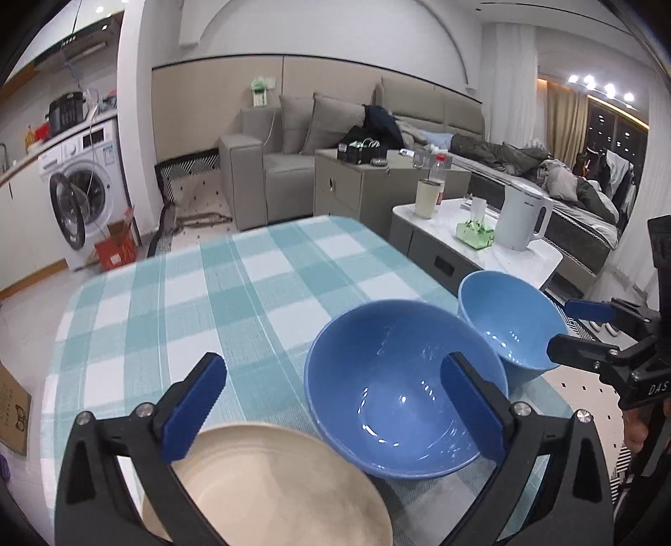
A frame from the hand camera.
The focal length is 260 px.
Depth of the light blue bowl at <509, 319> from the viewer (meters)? Depth: 0.302 meters.
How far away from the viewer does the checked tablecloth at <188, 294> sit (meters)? It's about 0.367 meters away.
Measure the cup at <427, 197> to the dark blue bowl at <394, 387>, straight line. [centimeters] ~74.2 centimeters
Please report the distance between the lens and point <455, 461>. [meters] About 0.134 meters.
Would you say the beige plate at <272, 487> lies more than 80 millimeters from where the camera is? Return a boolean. True
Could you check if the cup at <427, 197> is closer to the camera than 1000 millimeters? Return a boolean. True
